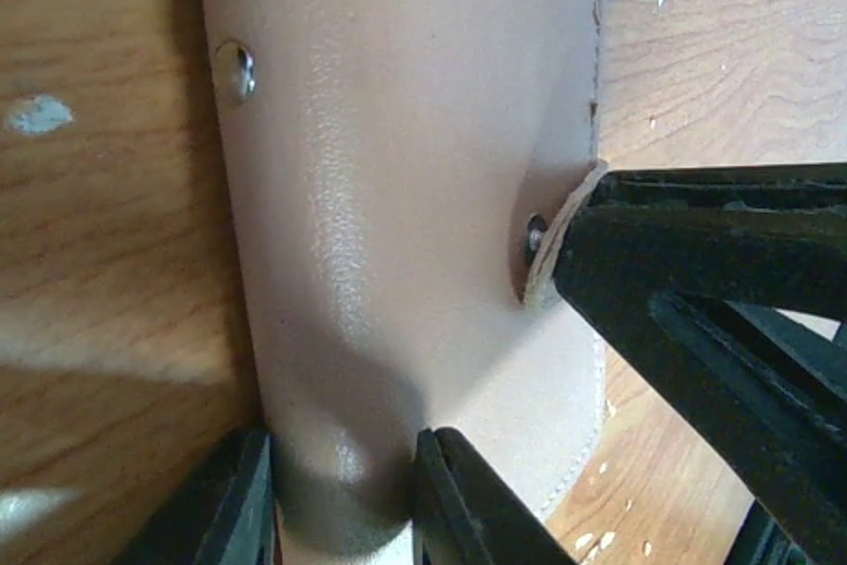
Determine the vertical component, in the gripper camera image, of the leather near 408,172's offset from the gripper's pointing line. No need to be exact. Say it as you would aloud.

up by four centimetres

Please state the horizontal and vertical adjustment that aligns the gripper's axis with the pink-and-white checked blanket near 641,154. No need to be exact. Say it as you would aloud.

pink-and-white checked blanket not found

